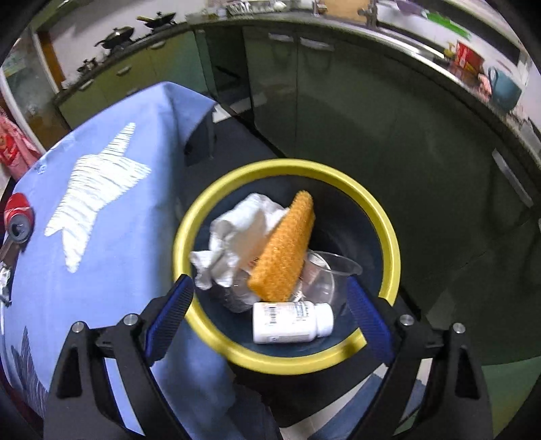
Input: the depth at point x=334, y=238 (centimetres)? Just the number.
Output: 28.2
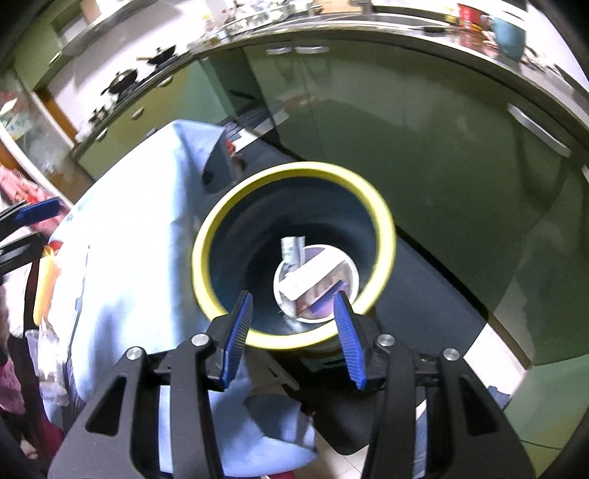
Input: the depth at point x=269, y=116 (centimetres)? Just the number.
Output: 109.7
